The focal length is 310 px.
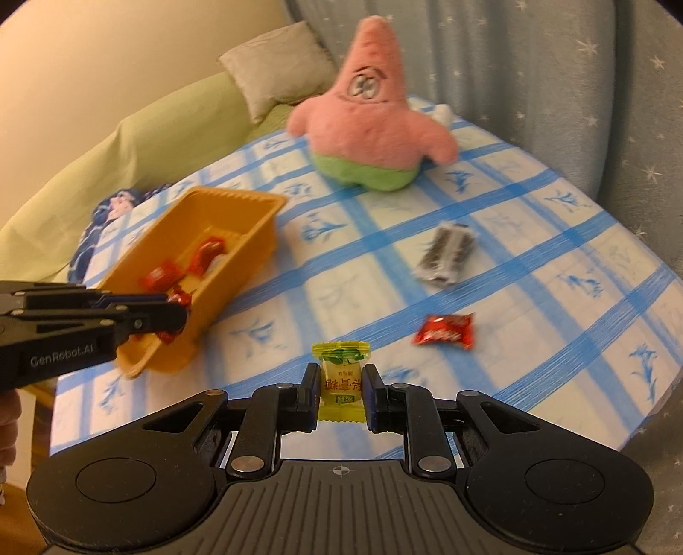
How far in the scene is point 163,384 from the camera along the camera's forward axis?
313 millimetres

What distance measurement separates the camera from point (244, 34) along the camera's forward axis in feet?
3.638

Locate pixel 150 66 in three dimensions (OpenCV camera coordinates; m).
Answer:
(-0.915, -1.098, 1.026)

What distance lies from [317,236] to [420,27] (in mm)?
592

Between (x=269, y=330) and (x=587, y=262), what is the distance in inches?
14.59

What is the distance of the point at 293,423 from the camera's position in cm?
9.0

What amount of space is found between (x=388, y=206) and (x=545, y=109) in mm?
301

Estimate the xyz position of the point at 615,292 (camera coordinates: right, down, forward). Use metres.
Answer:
(0.301, -0.003, 0.253)

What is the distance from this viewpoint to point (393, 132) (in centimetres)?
34.7

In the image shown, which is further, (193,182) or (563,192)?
(193,182)

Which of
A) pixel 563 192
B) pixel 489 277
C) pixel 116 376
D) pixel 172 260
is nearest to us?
pixel 489 277

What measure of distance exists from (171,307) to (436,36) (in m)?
0.734

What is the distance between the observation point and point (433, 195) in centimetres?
40.8

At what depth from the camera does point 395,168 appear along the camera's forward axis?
0.378 metres

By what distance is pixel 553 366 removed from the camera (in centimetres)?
23.0

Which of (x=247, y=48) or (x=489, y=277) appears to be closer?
(x=489, y=277)

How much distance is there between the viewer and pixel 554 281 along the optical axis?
28.4 cm

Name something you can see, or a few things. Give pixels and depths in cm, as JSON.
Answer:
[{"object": "dark blue patterned cloth", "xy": [115, 209], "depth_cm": 106.0}, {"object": "yellow candy", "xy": [340, 379], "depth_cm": 14.1}, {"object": "green sofa", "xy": [128, 141], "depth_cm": 108.9}]
